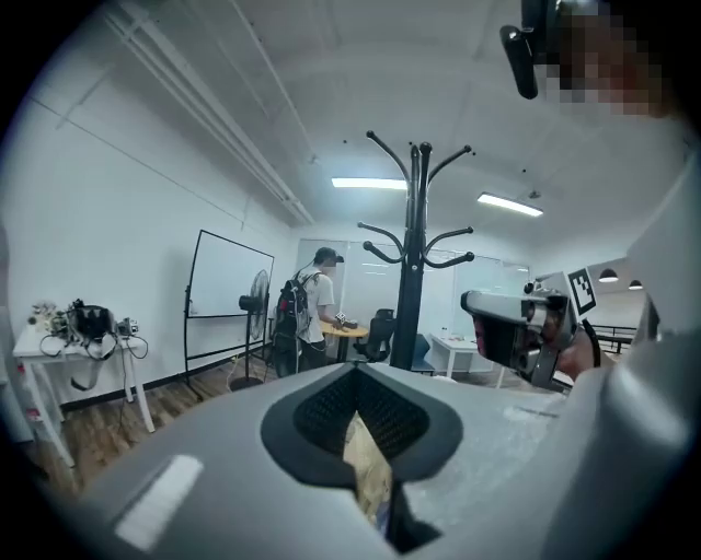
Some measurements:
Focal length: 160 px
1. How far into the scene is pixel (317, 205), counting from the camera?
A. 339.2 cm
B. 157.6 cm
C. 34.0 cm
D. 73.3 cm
A.
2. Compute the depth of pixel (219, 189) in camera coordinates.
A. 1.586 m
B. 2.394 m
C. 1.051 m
A.
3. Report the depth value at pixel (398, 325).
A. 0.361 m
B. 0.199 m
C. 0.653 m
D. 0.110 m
A.
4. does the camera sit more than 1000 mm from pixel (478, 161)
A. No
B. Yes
B.
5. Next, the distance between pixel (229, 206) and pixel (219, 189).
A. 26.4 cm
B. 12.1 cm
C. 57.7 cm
A.
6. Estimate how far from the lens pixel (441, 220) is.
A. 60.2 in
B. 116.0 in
B.
